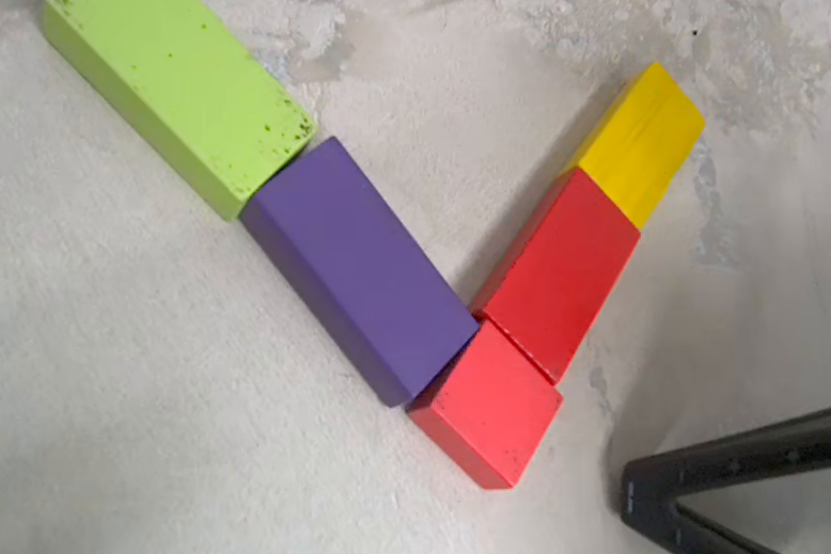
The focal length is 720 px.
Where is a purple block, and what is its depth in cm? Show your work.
Location: (356, 268)
Edge pixels: (282, 171), (442, 374)
Span in pixels = √((442 − 282)² + (374 − 171)²) = 258 px
Physical span ≈ 6.3 cm
Distance = focal length × physical span / span in pixels = 720 × 6.3 / 258 = 17.6 cm
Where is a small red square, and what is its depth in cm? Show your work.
Location: (486, 409)
Edge pixels: (453, 460), (532, 367)
Span in pixels = √((532 − 453)² + (460 − 367)²) = 122 px
Physical span ≈ 3.2 cm
Distance = focal length × physical span / span in pixels = 720 × 3.2 / 122 = 18.9 cm
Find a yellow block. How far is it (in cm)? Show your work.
Location: (642, 139)
Edge pixels: (606, 113), (678, 170)
Span in pixels = √((678 − 606)² + (170 − 113)²) = 92 px
Physical span ≈ 3.3 cm
Distance = focal length × physical span / span in pixels = 720 × 3.3 / 92 = 25.8 cm
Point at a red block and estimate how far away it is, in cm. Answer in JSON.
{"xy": [559, 273], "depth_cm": 21.1}
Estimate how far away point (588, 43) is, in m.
0.261
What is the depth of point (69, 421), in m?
0.150
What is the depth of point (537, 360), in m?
0.198
